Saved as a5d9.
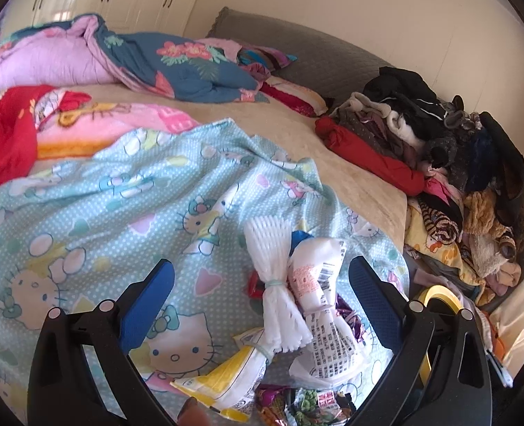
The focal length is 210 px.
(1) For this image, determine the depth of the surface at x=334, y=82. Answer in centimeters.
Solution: 121.3
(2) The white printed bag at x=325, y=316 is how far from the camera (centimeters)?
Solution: 17.0
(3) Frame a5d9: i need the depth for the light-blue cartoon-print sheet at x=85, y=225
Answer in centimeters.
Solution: 19.0
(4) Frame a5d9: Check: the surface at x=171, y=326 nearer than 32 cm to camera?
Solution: yes
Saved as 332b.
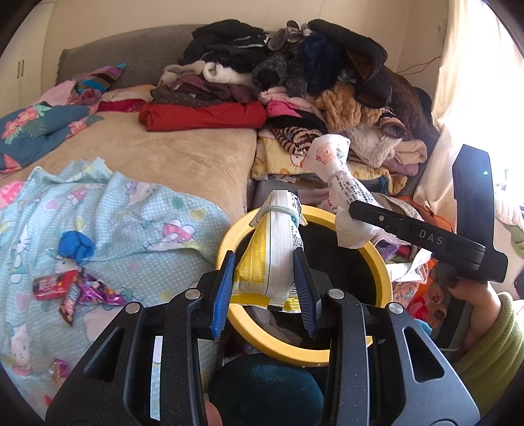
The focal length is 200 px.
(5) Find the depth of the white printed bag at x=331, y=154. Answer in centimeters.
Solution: 23.4
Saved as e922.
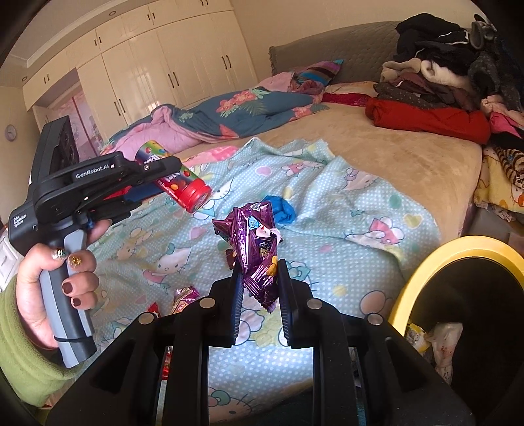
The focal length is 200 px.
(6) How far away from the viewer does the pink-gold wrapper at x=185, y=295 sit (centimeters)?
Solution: 22.5
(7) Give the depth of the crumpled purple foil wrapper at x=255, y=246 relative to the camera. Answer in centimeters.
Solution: 11.1
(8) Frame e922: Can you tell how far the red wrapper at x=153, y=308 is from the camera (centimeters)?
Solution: 24.1
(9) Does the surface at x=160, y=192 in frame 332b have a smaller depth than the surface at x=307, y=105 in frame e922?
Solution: yes
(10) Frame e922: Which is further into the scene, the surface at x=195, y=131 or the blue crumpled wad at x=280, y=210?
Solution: surface at x=195, y=131
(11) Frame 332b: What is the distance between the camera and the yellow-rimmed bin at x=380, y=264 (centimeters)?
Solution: 29.0
